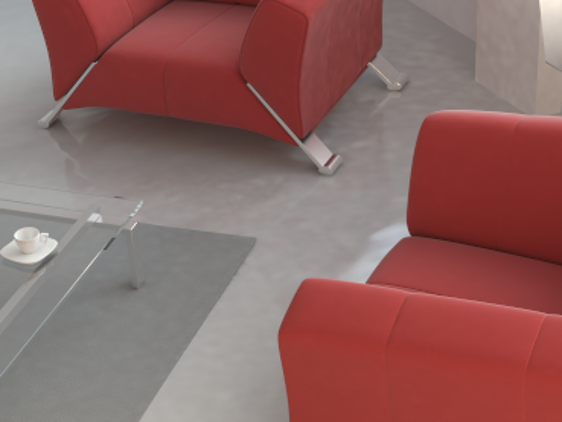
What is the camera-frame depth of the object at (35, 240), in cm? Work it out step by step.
Edges: (42, 231), (16, 263)
Real span across the view ~ 12.5 cm
Span in pixels = sqrt((42 - 16)**2 + (263 - 231)**2) = 41 px
Focal length ~ 1350 px
Distance = focal length * real span / span in pixels = 1350 * 12.5 / 41 = 411.6 cm
